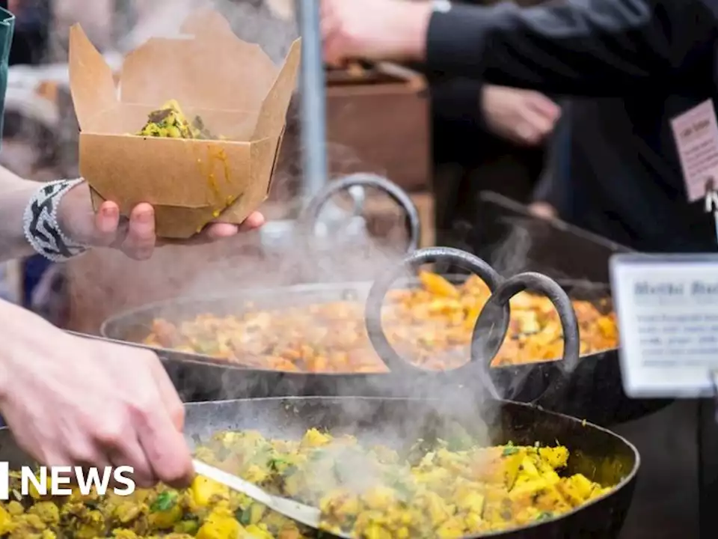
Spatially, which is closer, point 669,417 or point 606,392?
point 606,392

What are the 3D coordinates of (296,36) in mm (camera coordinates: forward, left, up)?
(2152, 120, 448)

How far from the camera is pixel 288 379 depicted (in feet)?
4.42

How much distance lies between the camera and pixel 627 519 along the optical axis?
1625 millimetres

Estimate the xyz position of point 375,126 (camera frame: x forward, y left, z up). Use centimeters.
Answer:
(320, -5, 41)

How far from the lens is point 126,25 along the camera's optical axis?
88.8 inches

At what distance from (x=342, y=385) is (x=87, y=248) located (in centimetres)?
39

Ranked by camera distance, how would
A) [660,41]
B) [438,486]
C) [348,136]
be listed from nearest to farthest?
1. [438,486]
2. [660,41]
3. [348,136]

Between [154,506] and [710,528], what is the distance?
27.0 inches

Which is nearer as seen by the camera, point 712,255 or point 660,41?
point 712,255

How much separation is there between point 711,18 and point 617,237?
1.92 feet

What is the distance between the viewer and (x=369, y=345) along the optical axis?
1736 millimetres

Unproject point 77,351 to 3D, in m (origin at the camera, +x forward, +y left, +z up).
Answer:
(0.90, 0.23, -0.07)

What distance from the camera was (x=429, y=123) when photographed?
13.8ft

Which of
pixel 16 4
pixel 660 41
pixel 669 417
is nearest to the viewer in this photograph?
pixel 669 417

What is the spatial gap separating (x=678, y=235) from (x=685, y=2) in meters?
0.52

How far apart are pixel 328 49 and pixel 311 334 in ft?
3.50

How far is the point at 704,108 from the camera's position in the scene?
5.43ft

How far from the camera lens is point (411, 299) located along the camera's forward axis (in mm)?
2014

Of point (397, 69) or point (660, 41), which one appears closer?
point (660, 41)

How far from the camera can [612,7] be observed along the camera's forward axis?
8.46ft

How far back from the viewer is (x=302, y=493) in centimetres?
106

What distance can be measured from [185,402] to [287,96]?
0.38m
